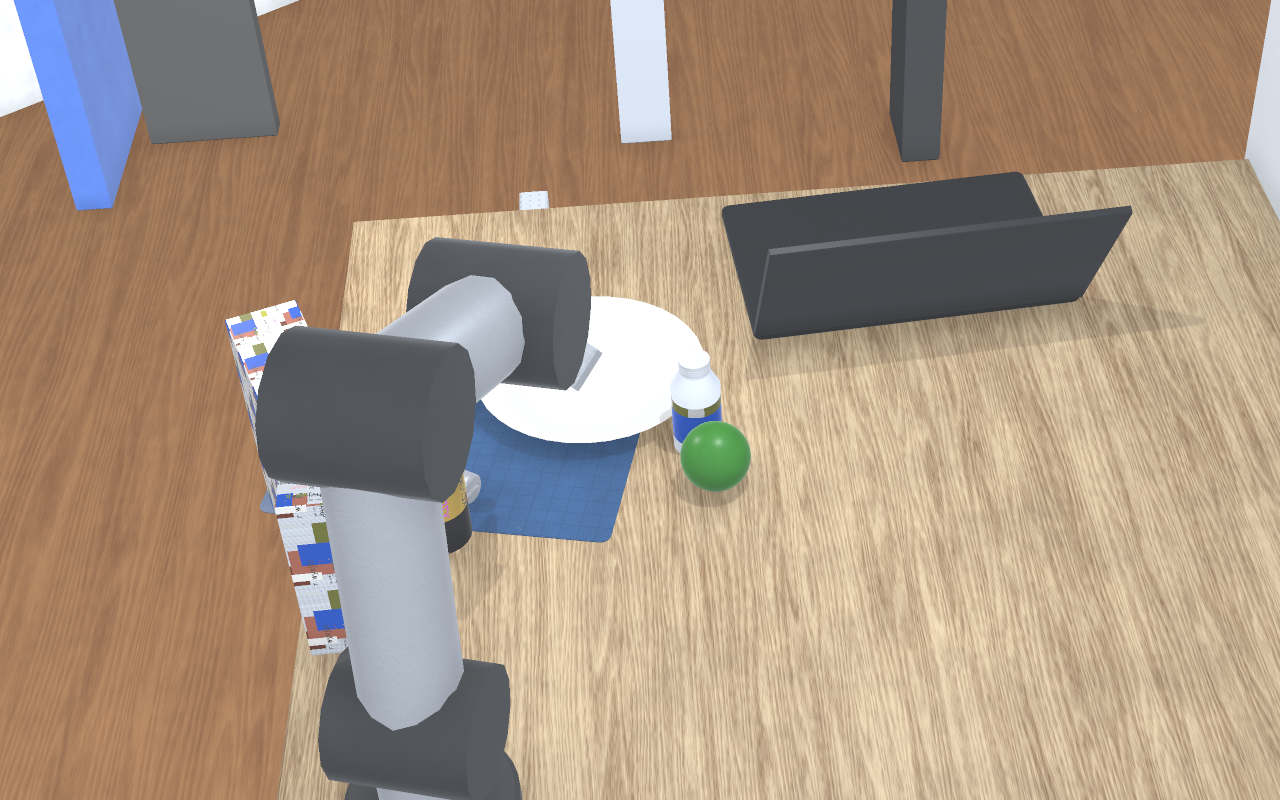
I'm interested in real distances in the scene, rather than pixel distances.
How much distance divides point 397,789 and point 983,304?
0.854m

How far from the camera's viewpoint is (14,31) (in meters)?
4.014

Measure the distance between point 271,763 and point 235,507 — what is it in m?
0.546

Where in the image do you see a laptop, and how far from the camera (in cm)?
(914, 259), 184.9 cm

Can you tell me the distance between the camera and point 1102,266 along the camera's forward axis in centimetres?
206.1

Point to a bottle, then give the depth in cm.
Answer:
[694, 394], 181.9 cm

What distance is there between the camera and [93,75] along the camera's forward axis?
3726 millimetres

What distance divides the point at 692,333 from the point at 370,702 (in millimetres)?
676

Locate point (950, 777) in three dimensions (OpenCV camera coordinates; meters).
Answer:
(0.250, 0.304, 1.558)

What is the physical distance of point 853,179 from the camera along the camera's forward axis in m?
3.722

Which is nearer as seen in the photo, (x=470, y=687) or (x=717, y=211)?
(x=470, y=687)

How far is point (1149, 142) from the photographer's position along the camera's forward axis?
3.758m

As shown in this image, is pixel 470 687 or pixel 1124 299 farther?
pixel 1124 299

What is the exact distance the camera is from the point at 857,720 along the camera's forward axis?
160.9 cm

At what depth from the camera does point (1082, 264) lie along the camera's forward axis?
192.1cm

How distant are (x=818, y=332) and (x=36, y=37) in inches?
82.76

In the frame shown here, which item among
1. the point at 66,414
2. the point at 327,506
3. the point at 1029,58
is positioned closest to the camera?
the point at 327,506

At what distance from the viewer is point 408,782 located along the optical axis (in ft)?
4.723

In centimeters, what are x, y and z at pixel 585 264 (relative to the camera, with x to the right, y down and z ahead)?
(-4.2, -10.5, 150.2)
